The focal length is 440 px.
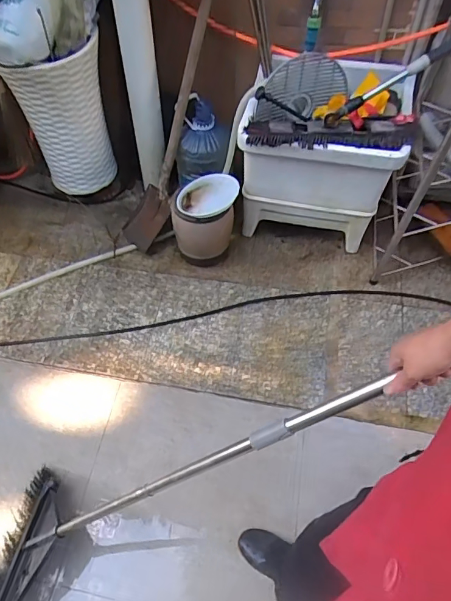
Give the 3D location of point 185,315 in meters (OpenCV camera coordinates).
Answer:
(-0.143, 0.054, 1.544)

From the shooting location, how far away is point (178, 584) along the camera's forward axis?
3.493 feet

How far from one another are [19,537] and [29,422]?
0.331 m

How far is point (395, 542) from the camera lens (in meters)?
0.293

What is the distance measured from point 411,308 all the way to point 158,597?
3.949ft

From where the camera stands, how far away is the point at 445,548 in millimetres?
230

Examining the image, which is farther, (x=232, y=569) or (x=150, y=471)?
(x=150, y=471)

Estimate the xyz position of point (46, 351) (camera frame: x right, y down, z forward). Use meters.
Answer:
(-0.608, 0.173, 1.450)

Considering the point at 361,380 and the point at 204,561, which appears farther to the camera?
the point at 361,380

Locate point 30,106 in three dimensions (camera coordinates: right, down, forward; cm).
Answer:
(-63.3, -62.6, 142.9)

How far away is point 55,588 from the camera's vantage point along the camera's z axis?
3.617 ft

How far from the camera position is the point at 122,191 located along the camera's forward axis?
180.3 cm

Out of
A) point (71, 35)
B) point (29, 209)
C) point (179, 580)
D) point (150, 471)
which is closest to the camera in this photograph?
point (179, 580)

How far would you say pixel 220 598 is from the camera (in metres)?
1.054

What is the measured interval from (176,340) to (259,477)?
20.31 inches

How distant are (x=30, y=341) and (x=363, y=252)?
1.252m

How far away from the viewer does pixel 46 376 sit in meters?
1.407

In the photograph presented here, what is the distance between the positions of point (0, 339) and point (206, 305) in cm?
72.4

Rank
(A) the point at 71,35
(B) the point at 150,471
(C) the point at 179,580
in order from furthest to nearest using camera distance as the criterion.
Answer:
(A) the point at 71,35 → (B) the point at 150,471 → (C) the point at 179,580

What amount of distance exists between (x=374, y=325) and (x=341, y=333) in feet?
0.386

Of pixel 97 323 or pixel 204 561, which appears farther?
pixel 97 323

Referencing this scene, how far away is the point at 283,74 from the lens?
1351mm

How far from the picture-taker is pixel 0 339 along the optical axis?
4.820 ft
